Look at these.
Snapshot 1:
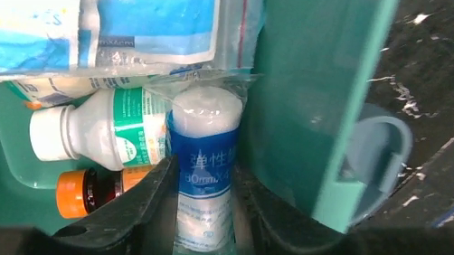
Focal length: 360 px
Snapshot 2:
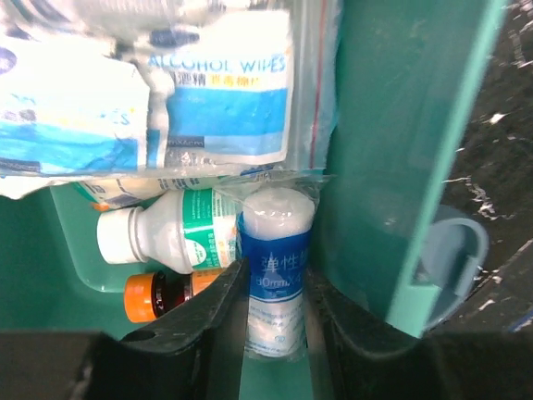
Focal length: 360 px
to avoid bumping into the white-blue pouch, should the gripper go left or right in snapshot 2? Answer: Right
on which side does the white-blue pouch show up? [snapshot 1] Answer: Left
